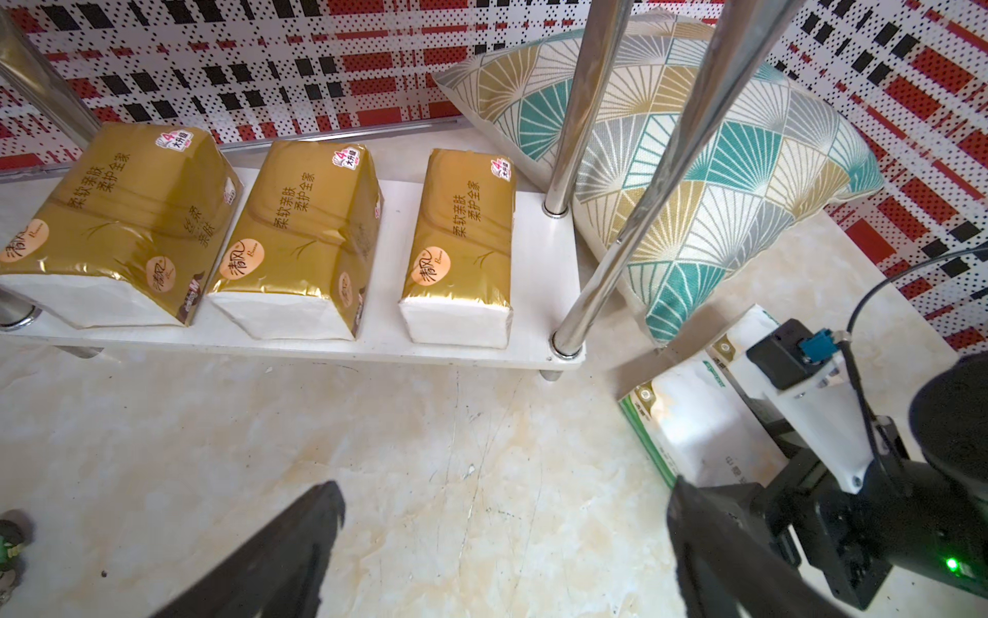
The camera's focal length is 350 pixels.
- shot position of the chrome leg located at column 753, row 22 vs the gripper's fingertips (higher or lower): higher
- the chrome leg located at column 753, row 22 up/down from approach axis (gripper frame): 112 millimetres up
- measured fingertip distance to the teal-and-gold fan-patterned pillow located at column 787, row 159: 425 millimetres
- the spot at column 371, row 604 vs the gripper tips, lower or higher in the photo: lower
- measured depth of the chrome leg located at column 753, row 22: 103 millimetres
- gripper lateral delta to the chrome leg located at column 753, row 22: 76 millimetres right
